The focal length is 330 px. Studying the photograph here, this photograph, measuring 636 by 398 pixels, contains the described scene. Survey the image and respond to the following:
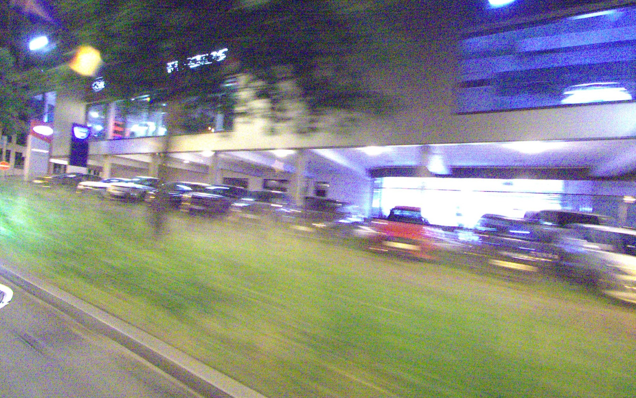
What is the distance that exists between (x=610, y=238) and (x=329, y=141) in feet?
33.4

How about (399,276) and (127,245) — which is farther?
(399,276)

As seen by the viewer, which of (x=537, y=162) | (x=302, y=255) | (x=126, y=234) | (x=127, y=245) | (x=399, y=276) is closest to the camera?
(x=302, y=255)

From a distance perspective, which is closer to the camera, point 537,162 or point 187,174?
point 537,162

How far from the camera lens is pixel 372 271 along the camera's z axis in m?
7.05

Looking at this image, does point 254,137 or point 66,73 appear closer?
point 66,73

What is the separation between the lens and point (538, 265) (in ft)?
23.7

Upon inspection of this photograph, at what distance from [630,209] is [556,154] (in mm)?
6814

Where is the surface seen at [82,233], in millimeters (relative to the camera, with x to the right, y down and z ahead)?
(-4098, 436, 5660)

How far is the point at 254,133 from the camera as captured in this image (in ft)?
55.8

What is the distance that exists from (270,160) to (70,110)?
1846 centimetres

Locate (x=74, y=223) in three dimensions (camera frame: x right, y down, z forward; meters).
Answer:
(-4.34, 0.27, 5.80)

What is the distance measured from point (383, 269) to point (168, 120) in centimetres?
527

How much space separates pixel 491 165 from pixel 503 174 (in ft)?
4.39

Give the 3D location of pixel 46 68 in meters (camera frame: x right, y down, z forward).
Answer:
(-4.95, -2.42, 5.92)

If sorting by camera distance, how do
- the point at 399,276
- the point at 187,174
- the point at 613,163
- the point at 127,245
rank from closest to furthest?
the point at 127,245 → the point at 399,276 → the point at 613,163 → the point at 187,174

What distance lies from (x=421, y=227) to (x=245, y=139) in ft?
37.5

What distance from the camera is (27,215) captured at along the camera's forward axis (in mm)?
6597

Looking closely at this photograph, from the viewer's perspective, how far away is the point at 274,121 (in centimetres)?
747

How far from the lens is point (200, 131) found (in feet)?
28.3

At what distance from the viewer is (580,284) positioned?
7.73m

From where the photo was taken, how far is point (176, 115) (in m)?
5.36

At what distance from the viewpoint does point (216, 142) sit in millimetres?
18412
